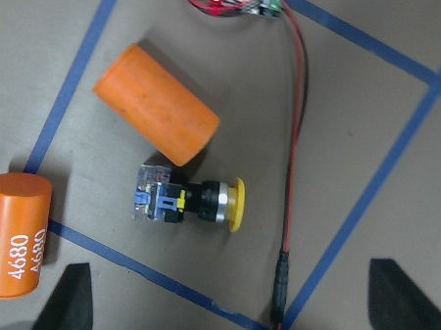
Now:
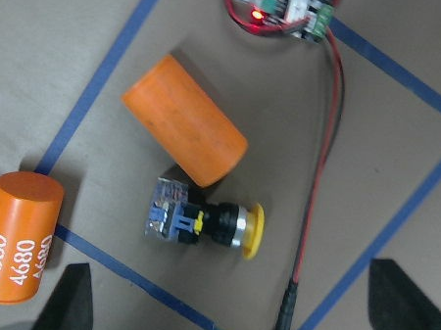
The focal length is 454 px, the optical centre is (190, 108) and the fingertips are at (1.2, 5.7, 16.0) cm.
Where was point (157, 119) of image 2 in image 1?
[129, 105]
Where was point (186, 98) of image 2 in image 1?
[153, 82]
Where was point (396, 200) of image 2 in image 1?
[373, 160]
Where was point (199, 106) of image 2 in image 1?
[167, 88]
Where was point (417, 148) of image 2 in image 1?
[387, 107]
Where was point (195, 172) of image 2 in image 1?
[171, 153]
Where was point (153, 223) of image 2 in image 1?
[139, 207]
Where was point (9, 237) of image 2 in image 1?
[2, 234]
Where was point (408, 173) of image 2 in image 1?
[381, 133]
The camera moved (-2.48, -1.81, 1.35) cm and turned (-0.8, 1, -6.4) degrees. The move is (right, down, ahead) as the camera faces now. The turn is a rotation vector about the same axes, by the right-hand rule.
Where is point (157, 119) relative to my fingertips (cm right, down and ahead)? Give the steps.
Same point in image 1: (129, 105)
Lens distortion: small
Without the rotation = (129, 105) rotated by (0.8, -1, 6.4) degrees = (122, 91)
Disparity in x = 122 − 157 = -35 px
Pixels from centre = 122 − 190 = -68 px
Depth = (focal length × move right − pixels from centre × move ahead) ÷ disparity = (454 × (-2.48) − (-68) × 1.35) ÷ (-35) = (-1125.92 − (-91.8)) ÷ (-35) = -1034.12 ÷ (-35) = 29.5 cm
Right of the camera = (x − centre x) × depth ÷ focal length = (157 − 190) × 29.5 ÷ 454 = -2.1 cm
Down from the camera = (y − centre y) × depth ÷ focal length = (119 − 108) × 29.5 ÷ 454 = 0.7 cm
From the fingertips = (right, down, depth) − fingertips = (-2.1, 0.7, 29.5) − (1.2, 5.7, 16.0) = (-3.3, -5.0, 13.5) cm
Between the fingers? no
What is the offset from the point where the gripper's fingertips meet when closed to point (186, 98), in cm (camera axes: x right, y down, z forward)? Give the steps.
Same point in image 1: (153, 82)
Lens distortion: small
Without the rotation = (153, 82) rotated by (0.8, -1, 6.4) degrees = (148, 71)
Disparity in x = 148 − 186 = -38 px
Pixels from centre = 148 − 190 = -42 px
Depth = (focal length × move right − pixels from centre × move ahead) ÷ disparity = (454 × (-2.48) − (-42) × 1.35) ÷ (-38) = (-1125.92 − (-56.7)) ÷ (-38) = -1069.22 ÷ (-38) = 28.1 cm
Right of the camera = (x − centre x) × depth ÷ focal length = (186 − 190) × 28.1 ÷ 454 = -0.2 cm
Down from the camera = (y − centre y) × depth ÷ focal length = (98 − 108) × 28.1 ÷ 454 = -0.6 cm
From the fingertips = (right, down, depth) − fingertips = (-0.2, -0.6, 28.1) − (1.2, 5.7, 16.0) = (-1.4, -6.3, 12.1) cm
Between the fingers? no
